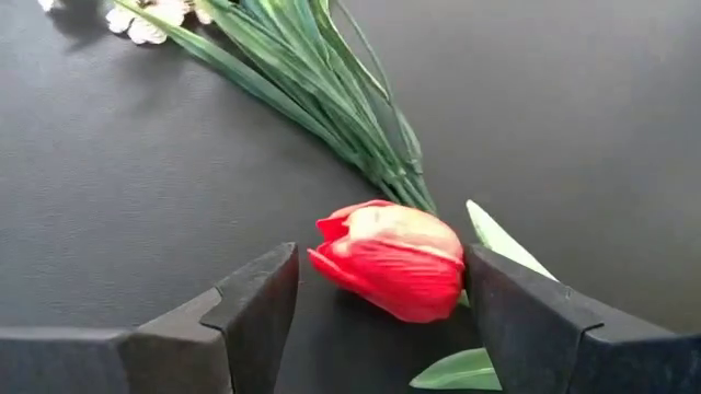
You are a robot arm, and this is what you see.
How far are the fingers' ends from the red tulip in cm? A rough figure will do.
1

